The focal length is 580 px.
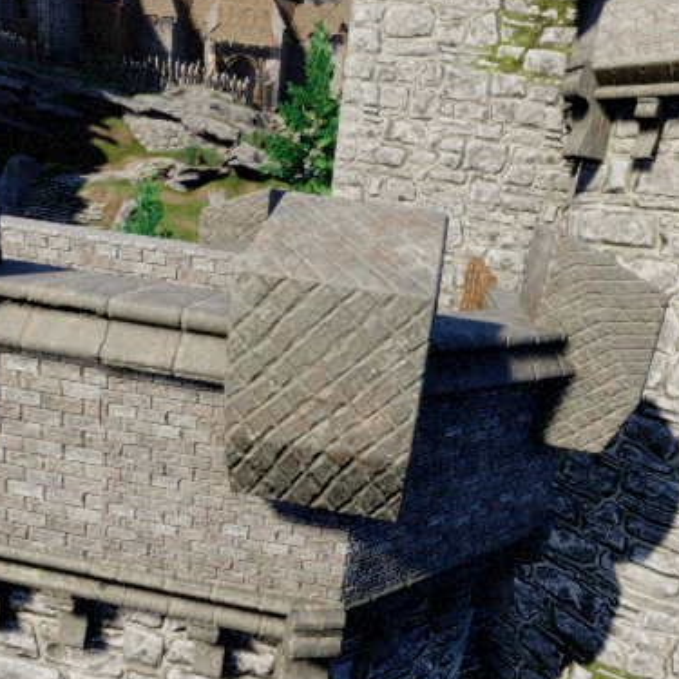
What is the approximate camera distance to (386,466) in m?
4.02

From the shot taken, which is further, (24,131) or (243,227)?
(24,131)

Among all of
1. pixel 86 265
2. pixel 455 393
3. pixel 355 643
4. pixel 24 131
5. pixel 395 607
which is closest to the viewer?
pixel 455 393

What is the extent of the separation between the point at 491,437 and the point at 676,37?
6.63 m

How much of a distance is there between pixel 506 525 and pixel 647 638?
17.7 feet

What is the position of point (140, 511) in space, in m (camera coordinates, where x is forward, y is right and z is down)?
(5.15, -1.78, 1.56)

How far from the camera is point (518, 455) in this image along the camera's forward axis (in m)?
6.21

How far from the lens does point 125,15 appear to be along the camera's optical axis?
1887 inches

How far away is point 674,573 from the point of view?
30.0ft

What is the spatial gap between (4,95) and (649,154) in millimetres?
41427

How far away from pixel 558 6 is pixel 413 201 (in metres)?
4.18

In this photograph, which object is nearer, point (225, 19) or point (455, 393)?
point (455, 393)

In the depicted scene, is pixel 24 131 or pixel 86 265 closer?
pixel 86 265

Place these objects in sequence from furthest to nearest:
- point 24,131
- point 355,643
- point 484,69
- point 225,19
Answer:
point 225,19, point 24,131, point 484,69, point 355,643

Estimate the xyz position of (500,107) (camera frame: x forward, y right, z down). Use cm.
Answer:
(1126, 307, -435)

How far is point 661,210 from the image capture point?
900cm

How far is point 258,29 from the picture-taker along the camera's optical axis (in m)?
48.5

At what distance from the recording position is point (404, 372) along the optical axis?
382 cm

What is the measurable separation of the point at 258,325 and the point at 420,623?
4.89 meters

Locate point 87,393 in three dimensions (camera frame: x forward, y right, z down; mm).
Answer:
(4957, -2130, 477)

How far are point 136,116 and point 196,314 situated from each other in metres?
43.8

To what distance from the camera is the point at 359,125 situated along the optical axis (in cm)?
1178

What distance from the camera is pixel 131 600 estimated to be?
5.46m
